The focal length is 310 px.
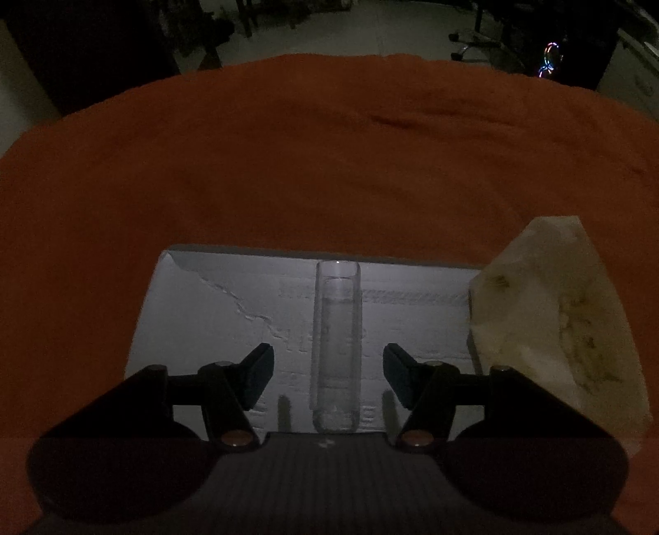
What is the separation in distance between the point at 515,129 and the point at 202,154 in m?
0.367

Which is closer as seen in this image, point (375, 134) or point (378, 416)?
point (378, 416)

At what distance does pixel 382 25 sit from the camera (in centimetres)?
141.9

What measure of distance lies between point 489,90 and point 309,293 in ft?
1.229

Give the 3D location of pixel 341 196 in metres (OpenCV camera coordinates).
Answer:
(0.006, -0.076, 0.261)

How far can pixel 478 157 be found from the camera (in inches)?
10.76

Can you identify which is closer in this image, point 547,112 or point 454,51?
point 547,112

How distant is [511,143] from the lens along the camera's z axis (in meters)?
0.281

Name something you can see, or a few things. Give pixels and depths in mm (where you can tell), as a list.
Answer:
- clear plastic tube (336, 345)
- white foam board (230, 312): 199 mm
- orange cloth (288, 164): 282 mm

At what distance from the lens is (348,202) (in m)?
0.258

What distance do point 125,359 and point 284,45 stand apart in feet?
5.968

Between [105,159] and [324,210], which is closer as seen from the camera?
[324,210]

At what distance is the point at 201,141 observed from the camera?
31.1cm

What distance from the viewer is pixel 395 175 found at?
0.878 ft

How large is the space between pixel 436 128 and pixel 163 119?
14.38 inches

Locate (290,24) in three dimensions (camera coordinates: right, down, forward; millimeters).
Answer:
(-301, -1745, 1512)

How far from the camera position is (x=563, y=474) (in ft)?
0.128

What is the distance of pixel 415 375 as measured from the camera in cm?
9.6
